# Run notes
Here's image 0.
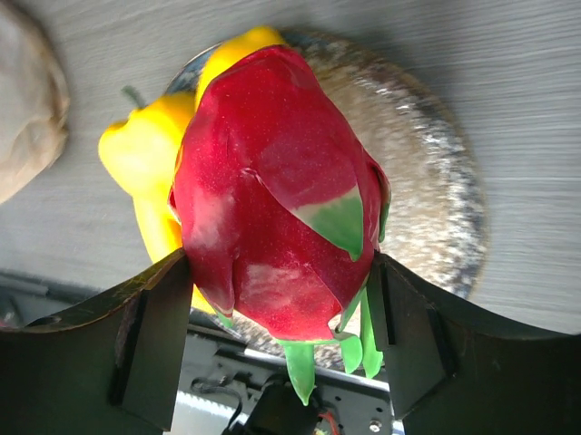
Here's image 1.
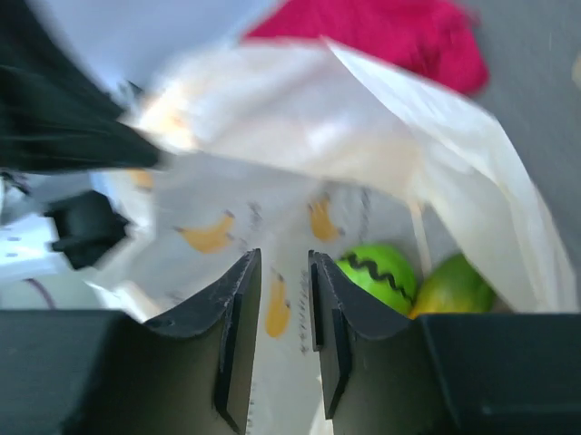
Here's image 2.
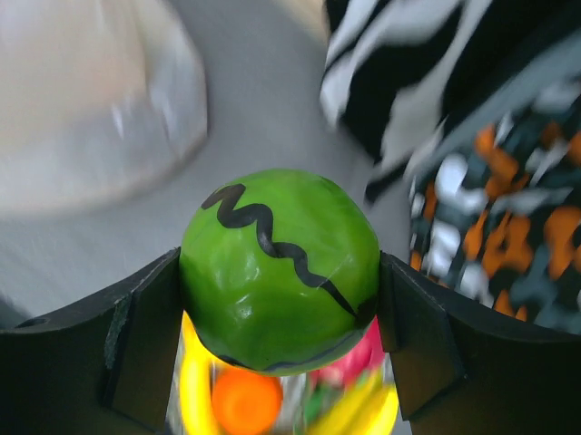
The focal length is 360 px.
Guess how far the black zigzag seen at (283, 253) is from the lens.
10.8 cm

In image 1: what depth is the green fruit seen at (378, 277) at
32.6 cm

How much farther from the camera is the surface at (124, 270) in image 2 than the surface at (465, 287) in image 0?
16.8 cm

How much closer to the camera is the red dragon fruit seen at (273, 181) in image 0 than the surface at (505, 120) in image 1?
24.3 cm

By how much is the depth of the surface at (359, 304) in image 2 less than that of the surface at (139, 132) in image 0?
10.4 cm

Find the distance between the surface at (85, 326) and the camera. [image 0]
6.8 cm

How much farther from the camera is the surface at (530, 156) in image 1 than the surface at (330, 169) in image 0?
22.5 cm

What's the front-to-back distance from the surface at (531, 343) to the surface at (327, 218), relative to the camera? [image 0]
6.6 cm

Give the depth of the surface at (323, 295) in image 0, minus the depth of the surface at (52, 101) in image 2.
-26.5 cm

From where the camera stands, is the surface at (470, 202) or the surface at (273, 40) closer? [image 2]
the surface at (470, 202)

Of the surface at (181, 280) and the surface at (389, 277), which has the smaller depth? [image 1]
the surface at (181, 280)

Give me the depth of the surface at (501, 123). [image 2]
34.5 cm

